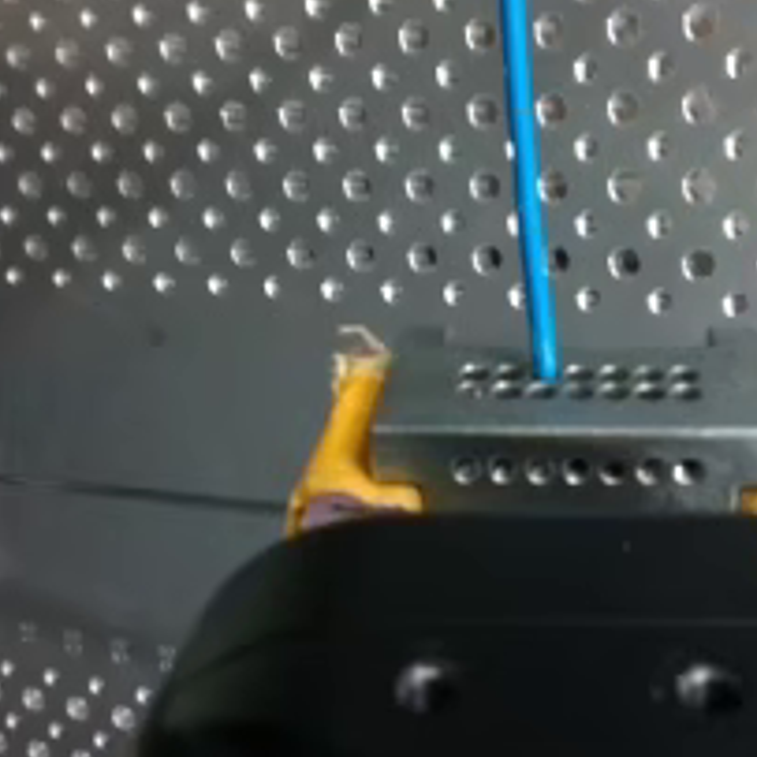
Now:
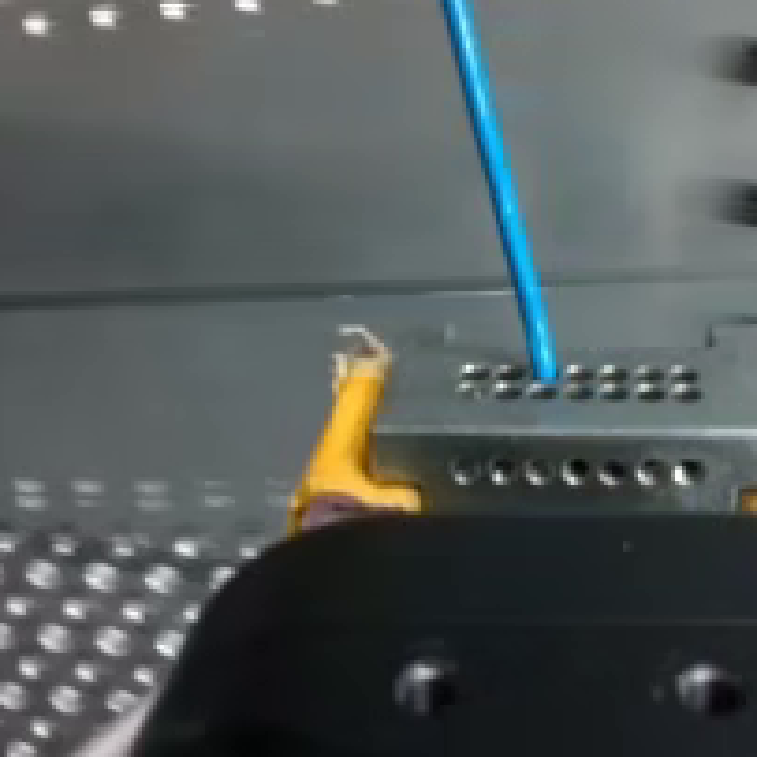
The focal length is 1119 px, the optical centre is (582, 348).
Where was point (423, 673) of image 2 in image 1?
on the gripper
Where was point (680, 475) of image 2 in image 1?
moved
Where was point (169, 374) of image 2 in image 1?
hidden
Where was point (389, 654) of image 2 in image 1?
on the gripper
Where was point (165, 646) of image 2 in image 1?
out of view
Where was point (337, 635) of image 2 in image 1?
on the gripper
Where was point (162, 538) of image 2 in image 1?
out of view
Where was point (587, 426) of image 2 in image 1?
moved
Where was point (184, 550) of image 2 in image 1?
out of view
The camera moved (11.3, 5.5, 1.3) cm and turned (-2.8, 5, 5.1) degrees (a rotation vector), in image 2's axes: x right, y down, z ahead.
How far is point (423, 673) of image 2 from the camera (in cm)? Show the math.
Match in image 1: it moves with the camera, so can't triangulate
Depth by eye: about 7.5 cm
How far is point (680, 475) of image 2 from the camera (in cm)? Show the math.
Match in image 1: it moved, so can't triangulate
Depth by eye: about 11.4 cm
